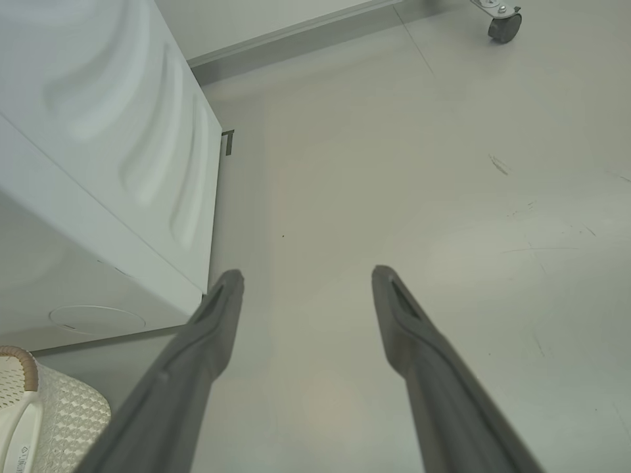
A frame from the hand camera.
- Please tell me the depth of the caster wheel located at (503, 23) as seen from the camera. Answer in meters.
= 0.630
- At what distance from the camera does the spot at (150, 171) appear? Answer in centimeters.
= 39.7
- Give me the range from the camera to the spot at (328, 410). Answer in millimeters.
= 365
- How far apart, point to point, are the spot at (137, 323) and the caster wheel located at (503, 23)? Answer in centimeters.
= 83.0
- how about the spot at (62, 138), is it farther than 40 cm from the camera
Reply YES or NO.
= NO
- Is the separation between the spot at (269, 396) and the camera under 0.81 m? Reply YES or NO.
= YES
